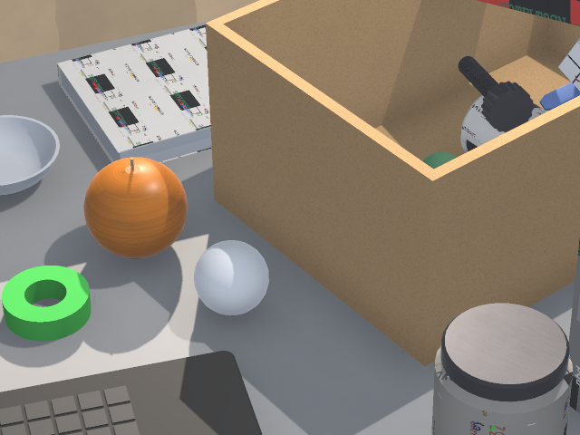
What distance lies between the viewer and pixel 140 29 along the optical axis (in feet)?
6.31

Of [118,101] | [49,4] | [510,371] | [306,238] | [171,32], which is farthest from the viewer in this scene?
[49,4]

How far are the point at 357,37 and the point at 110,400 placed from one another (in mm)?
390

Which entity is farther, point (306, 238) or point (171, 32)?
point (171, 32)

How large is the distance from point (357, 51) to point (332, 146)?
0.21m

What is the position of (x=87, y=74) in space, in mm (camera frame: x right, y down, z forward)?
(-178, -125, 1622)

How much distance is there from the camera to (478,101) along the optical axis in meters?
1.51

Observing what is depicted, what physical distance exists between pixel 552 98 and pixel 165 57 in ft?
1.16

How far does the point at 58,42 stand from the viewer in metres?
1.90

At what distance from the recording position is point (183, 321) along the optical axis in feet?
4.59

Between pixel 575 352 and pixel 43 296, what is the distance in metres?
0.41

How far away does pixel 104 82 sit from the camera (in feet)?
5.29

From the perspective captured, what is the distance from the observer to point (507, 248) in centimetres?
134.7

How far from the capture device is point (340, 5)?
4.870 feet

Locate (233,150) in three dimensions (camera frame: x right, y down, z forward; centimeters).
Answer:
(-4.5, -5.3, 145.7)

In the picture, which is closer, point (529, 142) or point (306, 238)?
point (529, 142)

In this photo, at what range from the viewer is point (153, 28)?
6.331 feet
